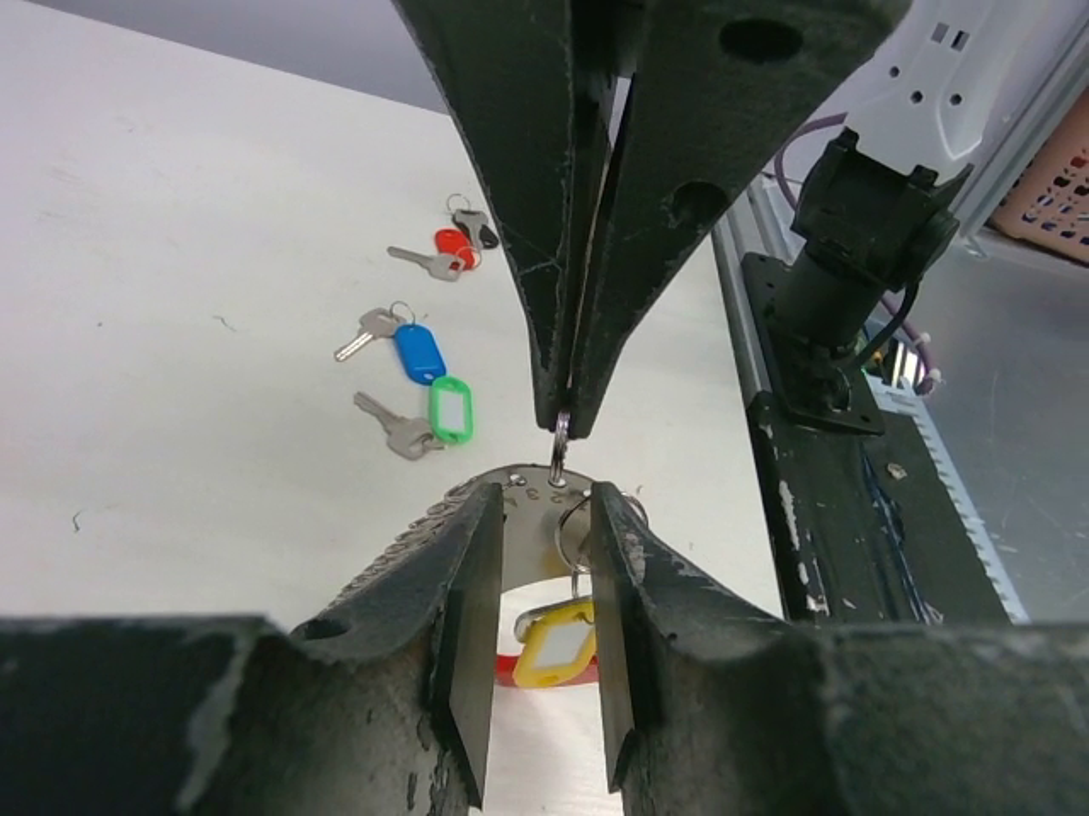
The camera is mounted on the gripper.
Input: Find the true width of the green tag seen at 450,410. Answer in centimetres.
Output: 2.3 cm
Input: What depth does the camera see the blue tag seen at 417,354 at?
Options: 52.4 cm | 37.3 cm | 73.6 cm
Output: 37.3 cm
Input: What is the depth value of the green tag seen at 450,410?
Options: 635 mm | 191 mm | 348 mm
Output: 348 mm
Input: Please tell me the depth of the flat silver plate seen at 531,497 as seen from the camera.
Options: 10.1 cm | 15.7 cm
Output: 15.7 cm
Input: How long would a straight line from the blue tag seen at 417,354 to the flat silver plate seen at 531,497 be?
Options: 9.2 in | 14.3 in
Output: 9.2 in
